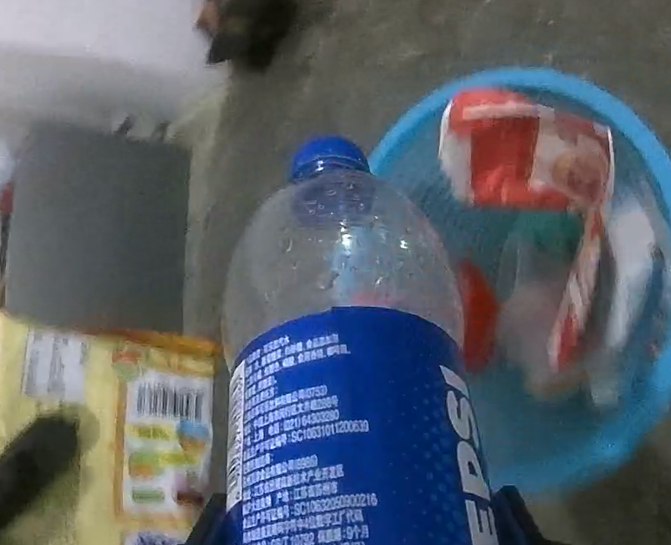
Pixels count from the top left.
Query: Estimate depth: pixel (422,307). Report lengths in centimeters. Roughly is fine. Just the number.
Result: 11
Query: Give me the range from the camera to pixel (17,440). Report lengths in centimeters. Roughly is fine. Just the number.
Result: 13
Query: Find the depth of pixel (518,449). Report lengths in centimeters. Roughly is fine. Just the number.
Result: 29
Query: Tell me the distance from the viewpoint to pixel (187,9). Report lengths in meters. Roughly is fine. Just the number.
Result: 1.04
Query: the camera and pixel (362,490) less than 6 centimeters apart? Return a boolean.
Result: false
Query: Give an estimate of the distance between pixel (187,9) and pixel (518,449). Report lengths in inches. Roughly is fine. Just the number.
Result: 45
